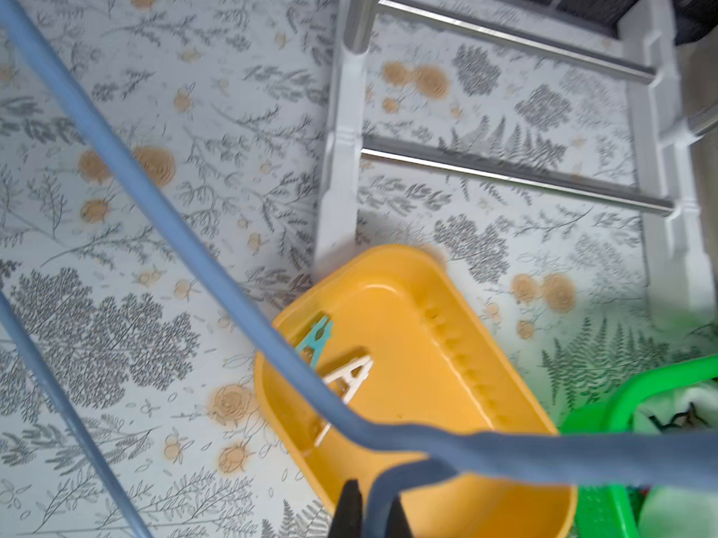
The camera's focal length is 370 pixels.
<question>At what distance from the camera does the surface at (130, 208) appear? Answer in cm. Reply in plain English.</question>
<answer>In camera coordinates, the surface at (130, 208) has a depth of 31.2cm.</answer>
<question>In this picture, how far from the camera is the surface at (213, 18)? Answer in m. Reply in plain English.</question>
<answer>From the lens, the surface at (213, 18) is about 0.369m away.</answer>
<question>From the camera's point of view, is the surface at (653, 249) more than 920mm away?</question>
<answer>no</answer>
